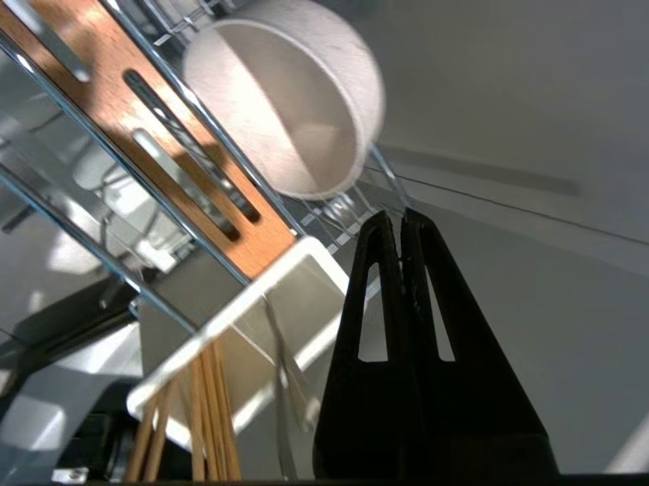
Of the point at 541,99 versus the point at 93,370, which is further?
the point at 93,370

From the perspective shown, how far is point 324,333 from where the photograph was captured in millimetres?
319

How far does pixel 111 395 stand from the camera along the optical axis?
2.130ft

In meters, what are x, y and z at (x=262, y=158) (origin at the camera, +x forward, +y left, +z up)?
(0.287, 0.039, 0.054)

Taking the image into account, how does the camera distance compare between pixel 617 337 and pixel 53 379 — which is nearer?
pixel 617 337

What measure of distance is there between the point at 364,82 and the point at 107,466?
2.529 ft

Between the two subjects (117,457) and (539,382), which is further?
(117,457)

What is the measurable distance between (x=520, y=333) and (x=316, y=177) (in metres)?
0.158

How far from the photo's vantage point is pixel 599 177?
1.091 feet

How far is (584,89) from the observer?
0.280m

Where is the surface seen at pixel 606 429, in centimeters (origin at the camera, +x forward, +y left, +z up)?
(18.9, -13.0, -8.6)

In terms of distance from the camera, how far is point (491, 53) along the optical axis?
1.052 feet

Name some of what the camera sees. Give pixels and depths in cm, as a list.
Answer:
- slotted light-wood strip [160,142]: 25.2 cm

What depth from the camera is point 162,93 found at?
244mm

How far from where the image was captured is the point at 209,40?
0.255 m

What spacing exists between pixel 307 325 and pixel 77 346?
447mm

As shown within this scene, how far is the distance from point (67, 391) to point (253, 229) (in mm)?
501

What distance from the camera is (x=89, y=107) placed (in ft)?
0.778
